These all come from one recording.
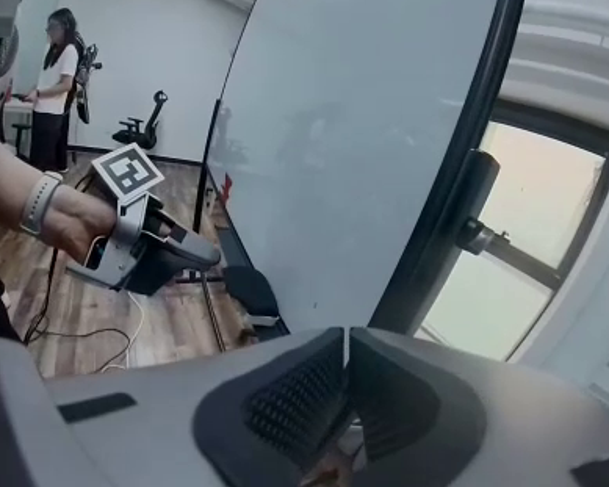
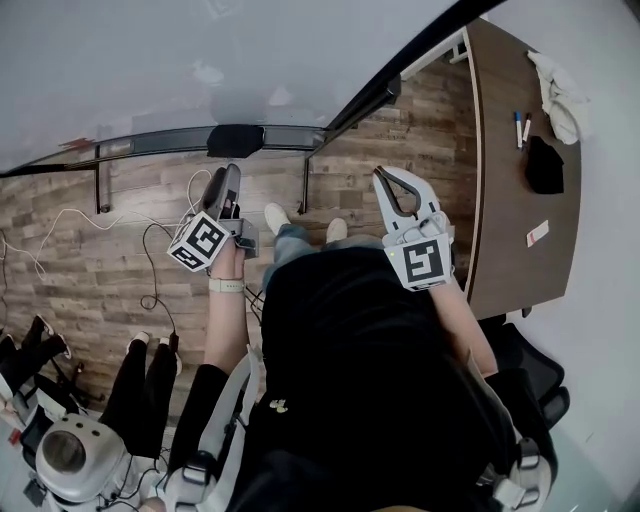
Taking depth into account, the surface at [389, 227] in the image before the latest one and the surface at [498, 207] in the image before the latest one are 156.4 cm apart.
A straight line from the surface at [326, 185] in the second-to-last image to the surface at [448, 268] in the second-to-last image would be 17.8 cm long.
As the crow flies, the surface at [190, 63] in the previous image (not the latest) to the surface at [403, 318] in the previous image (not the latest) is 422.6 cm.
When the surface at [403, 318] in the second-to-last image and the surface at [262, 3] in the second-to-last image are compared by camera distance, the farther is the surface at [262, 3] in the second-to-last image.
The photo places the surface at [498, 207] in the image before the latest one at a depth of 121.0 cm.
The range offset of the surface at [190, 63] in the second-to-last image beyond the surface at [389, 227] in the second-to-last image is 266.0 cm.
